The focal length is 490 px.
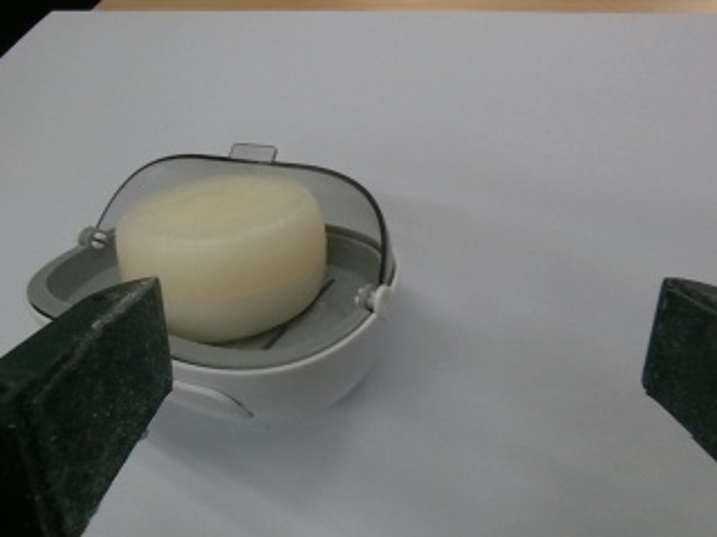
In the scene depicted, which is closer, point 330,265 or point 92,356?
point 92,356

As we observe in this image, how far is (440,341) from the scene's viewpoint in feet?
0.594

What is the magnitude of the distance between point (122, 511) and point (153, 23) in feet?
1.238

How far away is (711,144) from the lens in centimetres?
19.4

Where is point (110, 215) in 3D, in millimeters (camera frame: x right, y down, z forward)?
(-98, -21, 194)

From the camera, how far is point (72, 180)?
0.309m

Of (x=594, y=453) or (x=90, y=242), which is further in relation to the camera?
(x=90, y=242)

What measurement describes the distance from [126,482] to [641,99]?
0.270 meters

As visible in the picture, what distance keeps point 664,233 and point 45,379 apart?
0.195 metres

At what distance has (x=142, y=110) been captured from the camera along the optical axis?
13.00 inches

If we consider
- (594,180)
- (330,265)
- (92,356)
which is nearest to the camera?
(92,356)

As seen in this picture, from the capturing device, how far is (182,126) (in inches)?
12.03

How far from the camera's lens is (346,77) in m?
0.288

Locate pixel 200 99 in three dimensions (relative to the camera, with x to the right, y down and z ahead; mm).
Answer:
(-102, -110, 317)

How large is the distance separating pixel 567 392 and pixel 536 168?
100 mm

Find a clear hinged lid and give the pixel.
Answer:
[252, 177]

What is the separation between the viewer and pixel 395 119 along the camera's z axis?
0.255 m

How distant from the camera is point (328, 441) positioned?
0.566 feet
